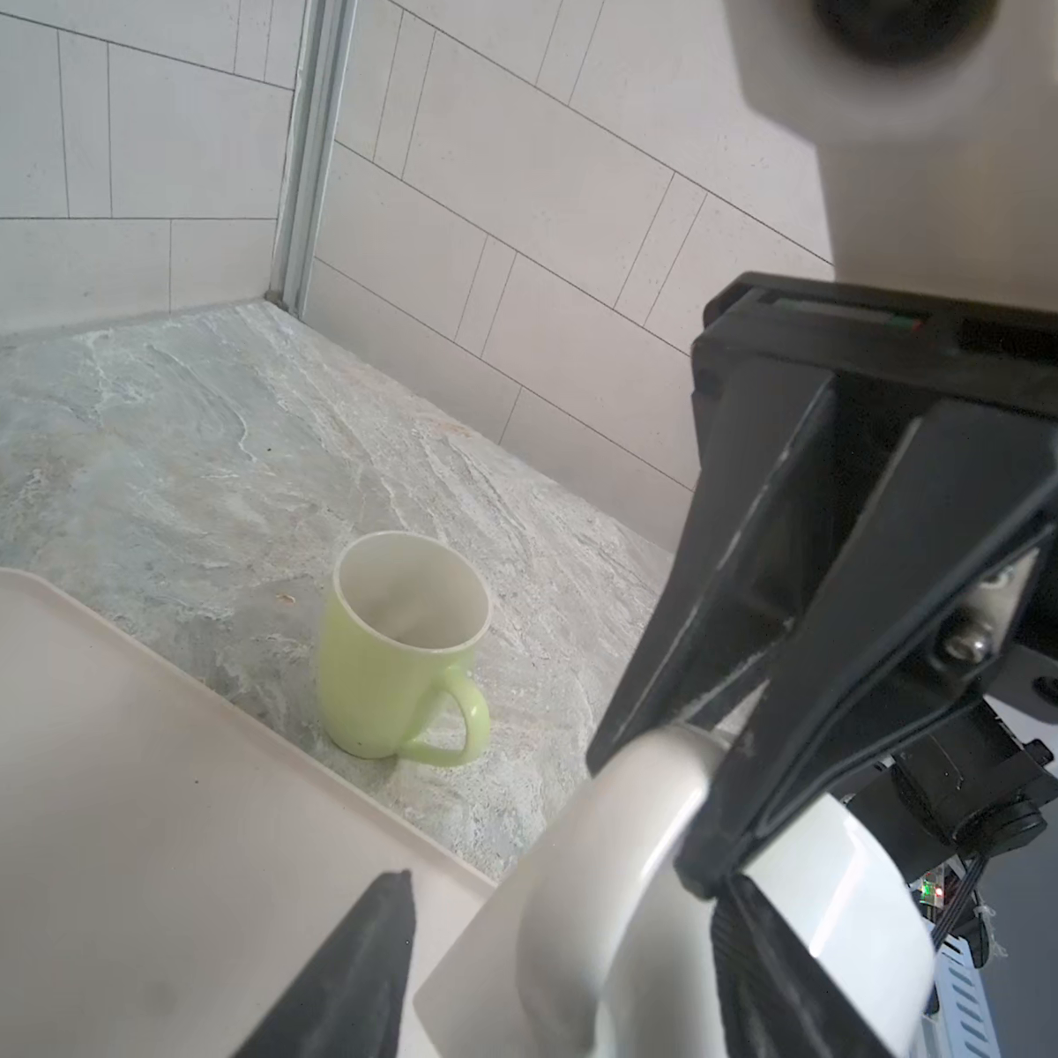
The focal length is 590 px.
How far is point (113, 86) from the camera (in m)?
0.470
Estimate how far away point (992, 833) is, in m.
0.353
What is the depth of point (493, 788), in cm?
36.3
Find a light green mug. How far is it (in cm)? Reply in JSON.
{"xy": [408, 607], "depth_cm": 35.3}
